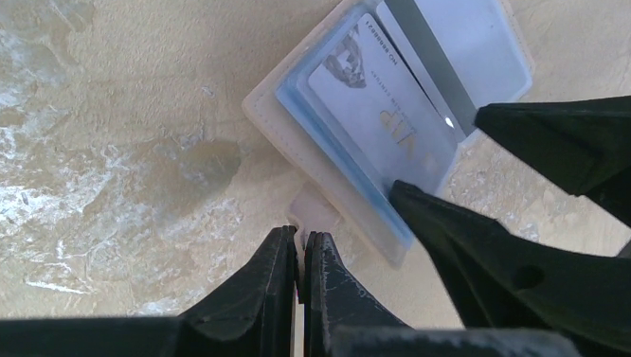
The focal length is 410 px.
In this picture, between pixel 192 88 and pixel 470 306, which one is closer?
pixel 470 306

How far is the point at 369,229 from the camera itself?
0.565 feet

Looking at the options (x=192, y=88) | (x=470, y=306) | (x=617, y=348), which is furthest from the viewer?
(x=192, y=88)

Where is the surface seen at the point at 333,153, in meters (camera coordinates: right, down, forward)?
(0.007, -0.010, 0.161)

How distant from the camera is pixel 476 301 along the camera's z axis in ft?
0.46

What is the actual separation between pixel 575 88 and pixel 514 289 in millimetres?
221

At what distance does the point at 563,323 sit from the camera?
0.09 meters

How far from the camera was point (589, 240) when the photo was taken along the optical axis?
1.000 feet

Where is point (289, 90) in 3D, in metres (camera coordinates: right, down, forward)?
(-0.010, -0.033, 0.155)

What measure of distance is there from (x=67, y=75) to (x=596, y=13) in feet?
1.01

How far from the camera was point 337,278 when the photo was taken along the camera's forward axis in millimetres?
94

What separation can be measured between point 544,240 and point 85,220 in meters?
0.28

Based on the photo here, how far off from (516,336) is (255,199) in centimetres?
16.7

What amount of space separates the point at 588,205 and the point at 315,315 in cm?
30.0

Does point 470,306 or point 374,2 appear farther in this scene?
point 374,2

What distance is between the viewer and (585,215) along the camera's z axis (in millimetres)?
296

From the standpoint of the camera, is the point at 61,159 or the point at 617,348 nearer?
the point at 617,348

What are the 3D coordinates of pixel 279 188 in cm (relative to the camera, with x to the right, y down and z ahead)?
(-1.7, 0.5, 19.7)

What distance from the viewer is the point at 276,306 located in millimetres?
81

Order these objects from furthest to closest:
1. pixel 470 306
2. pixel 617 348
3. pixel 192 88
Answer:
pixel 192 88
pixel 470 306
pixel 617 348

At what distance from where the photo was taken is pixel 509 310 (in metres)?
0.12

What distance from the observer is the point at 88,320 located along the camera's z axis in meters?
0.03
